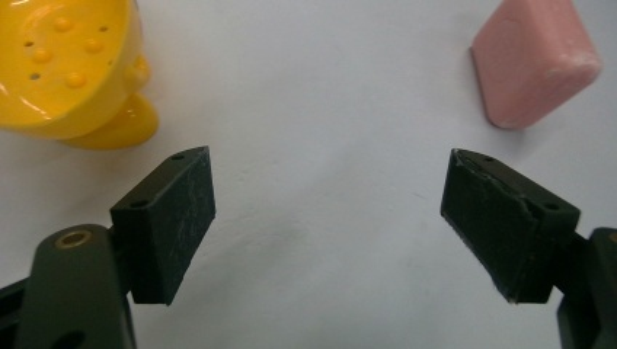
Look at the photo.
Q1. Where along the depth axis is the point at (459, 77), counting from the camera in centimeters? Just the number.
A1. 21.2

Q2. Where along the depth axis is the point at (425, 156), counting from the camera in centimeters? Just the number.
A2. 17.8

Q3. Where along the depth axis is the point at (121, 224), counting from the camera in centimeters? Just the number.
A3. 7.0

Q4. Where along the depth axis is the point at (466, 122), counting from the camera in centimeters? Just the number.
A4. 19.5

Q5. Where along the depth axis is the point at (89, 122), counting from the camera in centimeters? Just the number.
A5. 11.0

